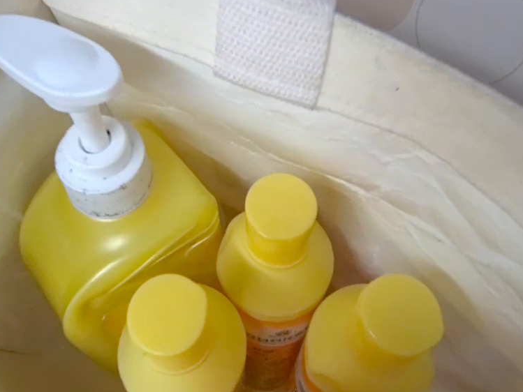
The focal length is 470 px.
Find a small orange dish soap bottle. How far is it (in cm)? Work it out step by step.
Pixel: (274, 261)
Edges: (227, 294), (333, 267)
Apparent size = sqrt((333 - 227)**2 + (294 - 267)**2) = 109 px
Physical size ~ 4.8 cm
Distance = focal length * physical size / apparent size = 470 * 4.8 / 109 = 20.7 cm
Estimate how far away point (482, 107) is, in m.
0.130
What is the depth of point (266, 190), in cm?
18.0
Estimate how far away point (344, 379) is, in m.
0.185
